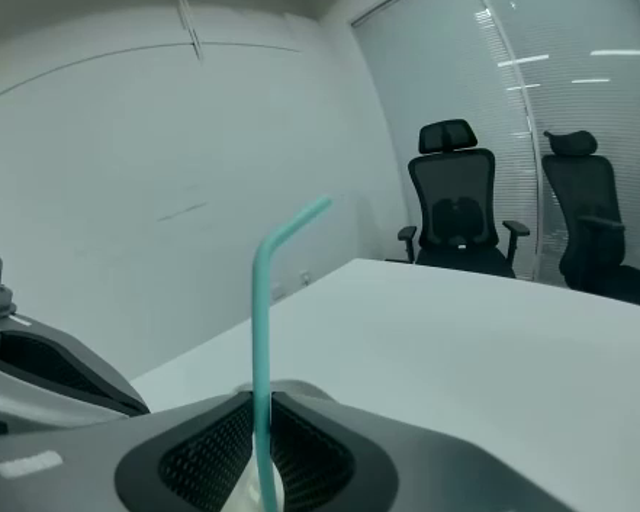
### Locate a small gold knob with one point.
I can't find the small gold knob in this picture.

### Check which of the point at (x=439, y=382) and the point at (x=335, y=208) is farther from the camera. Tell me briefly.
The point at (x=335, y=208) is the more distant one.

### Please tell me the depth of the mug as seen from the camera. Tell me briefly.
There isn't a mug in this view.

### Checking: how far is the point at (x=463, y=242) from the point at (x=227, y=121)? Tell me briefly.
Best guess: 61.8 inches.

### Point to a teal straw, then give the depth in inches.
(x=263, y=343), 3.8 inches

